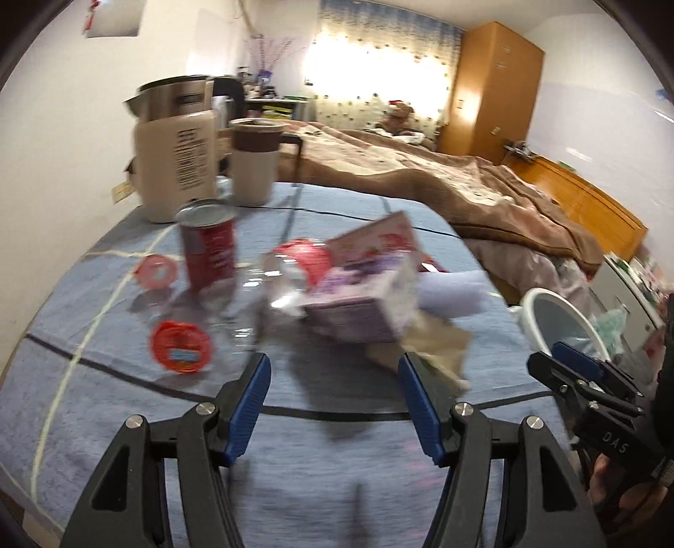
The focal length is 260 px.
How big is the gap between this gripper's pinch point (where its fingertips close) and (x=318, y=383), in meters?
0.060

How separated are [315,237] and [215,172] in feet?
0.674

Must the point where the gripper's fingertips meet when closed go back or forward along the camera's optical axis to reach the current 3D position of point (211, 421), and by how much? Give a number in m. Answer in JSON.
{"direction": "back", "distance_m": 0.062}

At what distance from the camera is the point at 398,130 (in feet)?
7.182

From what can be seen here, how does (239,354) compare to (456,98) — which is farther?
(456,98)

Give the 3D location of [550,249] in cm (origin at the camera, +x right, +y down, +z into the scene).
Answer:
(75.7, -14.2, 65.8)

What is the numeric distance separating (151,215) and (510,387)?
0.506 m

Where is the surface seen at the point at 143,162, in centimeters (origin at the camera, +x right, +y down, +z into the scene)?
(-26.5, -18.0, 25.8)

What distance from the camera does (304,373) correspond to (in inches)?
7.26

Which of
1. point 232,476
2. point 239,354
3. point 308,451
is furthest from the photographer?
point 239,354

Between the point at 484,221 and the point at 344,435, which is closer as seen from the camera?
the point at 344,435

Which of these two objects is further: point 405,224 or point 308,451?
point 405,224

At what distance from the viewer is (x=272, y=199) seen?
0.408 metres

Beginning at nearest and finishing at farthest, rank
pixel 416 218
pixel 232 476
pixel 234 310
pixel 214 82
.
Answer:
1. pixel 232 476
2. pixel 234 310
3. pixel 214 82
4. pixel 416 218

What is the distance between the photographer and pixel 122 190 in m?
0.995

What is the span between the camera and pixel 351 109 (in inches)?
86.42

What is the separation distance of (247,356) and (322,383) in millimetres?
61

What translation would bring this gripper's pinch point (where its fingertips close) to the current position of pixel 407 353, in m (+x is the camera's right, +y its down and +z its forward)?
(0.034, -0.006, -0.020)

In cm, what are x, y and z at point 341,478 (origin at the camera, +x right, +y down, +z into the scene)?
(0.5, 11.3, 12.7)

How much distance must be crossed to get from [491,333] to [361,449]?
194 mm

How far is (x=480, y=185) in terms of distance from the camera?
1.254 metres

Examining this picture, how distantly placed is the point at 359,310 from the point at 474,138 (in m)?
2.251

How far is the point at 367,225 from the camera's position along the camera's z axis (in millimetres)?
208

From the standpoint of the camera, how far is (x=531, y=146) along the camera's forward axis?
1440 mm

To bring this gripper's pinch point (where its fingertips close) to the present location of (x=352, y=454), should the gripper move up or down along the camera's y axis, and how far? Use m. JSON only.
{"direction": "down", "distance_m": 0.069}

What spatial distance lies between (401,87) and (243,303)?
112.49 inches

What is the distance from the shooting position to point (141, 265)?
0.614ft
